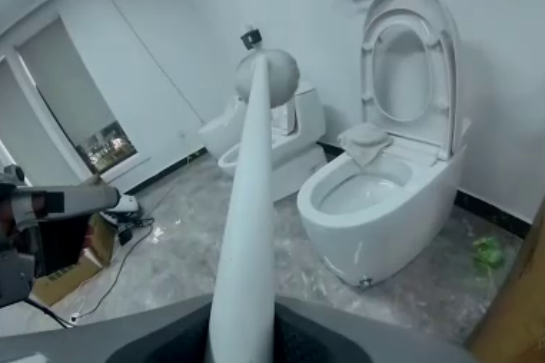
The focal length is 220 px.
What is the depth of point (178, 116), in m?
2.658
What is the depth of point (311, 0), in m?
0.965
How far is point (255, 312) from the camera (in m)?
0.072
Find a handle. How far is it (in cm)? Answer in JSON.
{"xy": [242, 242], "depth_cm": 9.3}
